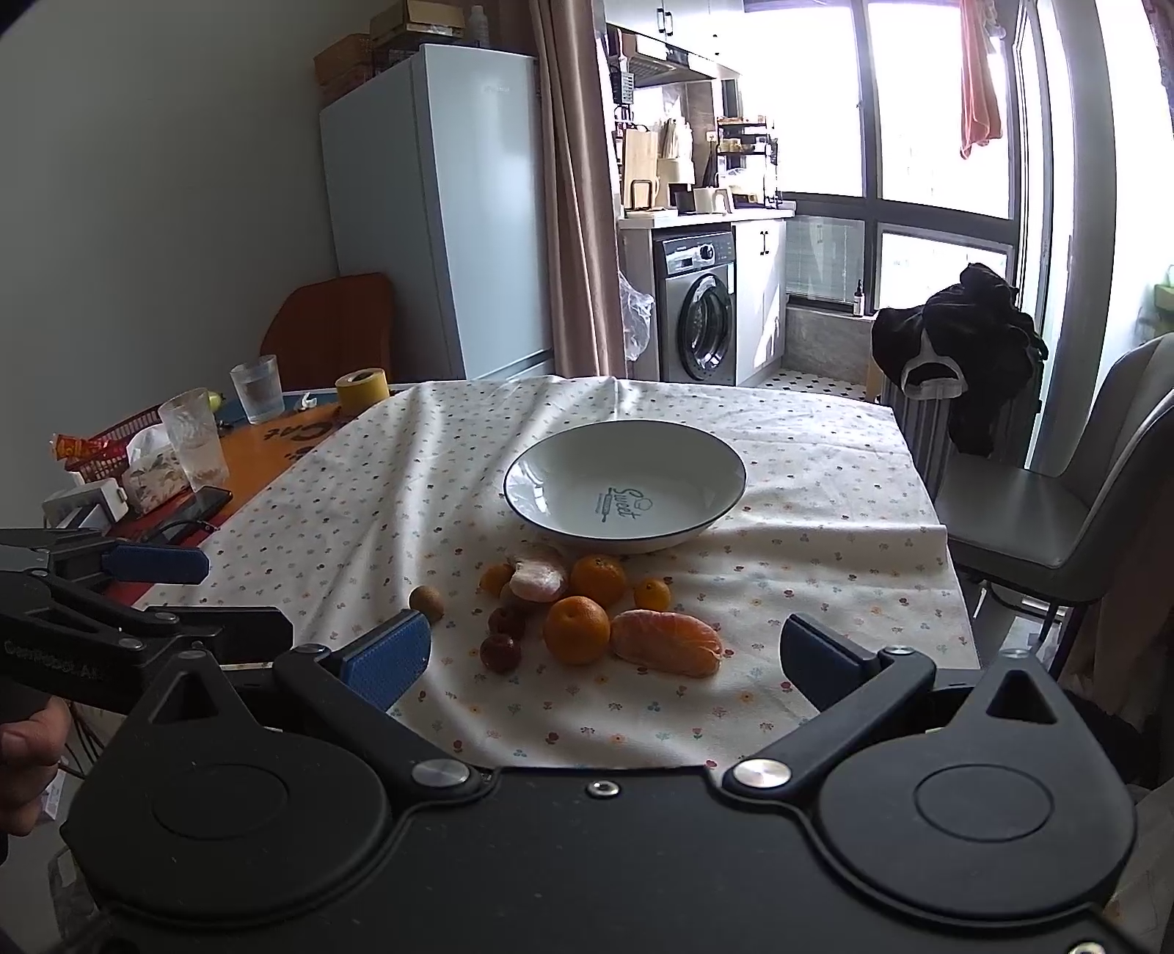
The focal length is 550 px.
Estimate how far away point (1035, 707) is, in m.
0.06
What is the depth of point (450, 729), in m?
0.29
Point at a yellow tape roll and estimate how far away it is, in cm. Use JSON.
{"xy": [362, 390], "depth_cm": 75.3}
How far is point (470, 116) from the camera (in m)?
1.07
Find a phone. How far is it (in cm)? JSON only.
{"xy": [197, 505], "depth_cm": 54.3}
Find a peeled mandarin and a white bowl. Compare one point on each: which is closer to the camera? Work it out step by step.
Peeled mandarin: pixel (666, 643), depth ≈ 32.8 cm
White bowl: pixel (624, 486), depth ≈ 51.1 cm
Comparison: 32.8 < 51.1
Closer: peeled mandarin
